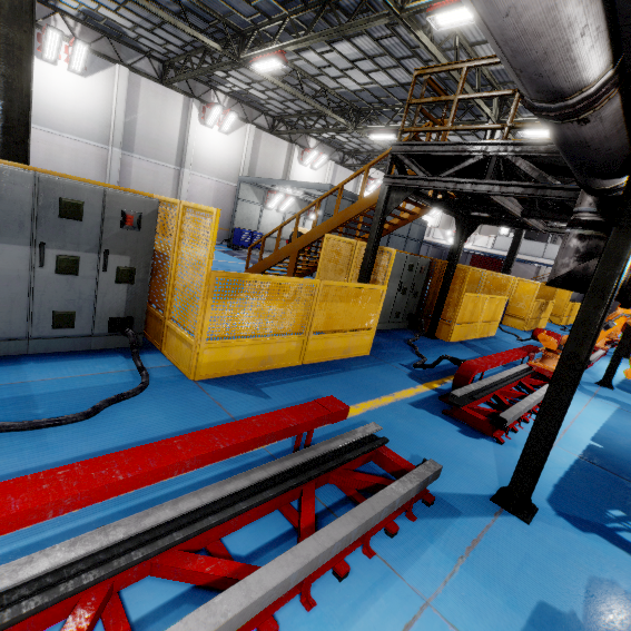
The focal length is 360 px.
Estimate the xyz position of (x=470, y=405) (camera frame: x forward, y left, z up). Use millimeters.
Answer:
(5629, -2422, -1413)

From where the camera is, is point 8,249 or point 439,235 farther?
point 439,235

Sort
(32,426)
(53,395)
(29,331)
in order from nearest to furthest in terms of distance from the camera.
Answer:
(32,426) → (53,395) → (29,331)

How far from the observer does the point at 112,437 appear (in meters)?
3.31

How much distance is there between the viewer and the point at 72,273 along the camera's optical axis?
14.5 ft

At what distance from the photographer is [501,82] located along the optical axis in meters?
13.6

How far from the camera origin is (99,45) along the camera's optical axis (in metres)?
16.8

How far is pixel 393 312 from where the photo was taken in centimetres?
1022

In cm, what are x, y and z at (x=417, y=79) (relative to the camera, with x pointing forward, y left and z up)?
(1478, -425, 980)

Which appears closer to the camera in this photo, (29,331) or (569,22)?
(569,22)

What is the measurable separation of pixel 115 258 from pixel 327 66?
586 inches

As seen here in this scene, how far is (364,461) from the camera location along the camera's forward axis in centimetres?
367

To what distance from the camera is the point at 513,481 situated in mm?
3630

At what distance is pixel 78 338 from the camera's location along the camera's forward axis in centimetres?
476

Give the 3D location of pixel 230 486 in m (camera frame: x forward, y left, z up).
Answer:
(2.53, 0.60, -1.22)

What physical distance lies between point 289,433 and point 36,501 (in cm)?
175

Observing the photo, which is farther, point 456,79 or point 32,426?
point 456,79

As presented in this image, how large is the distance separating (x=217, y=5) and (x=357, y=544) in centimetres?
1663

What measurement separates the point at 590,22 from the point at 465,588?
135 inches

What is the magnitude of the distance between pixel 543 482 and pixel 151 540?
4.30m

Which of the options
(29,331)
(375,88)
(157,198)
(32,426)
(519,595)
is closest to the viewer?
(519,595)

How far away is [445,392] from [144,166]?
20.4m

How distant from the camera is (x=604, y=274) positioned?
3116 millimetres
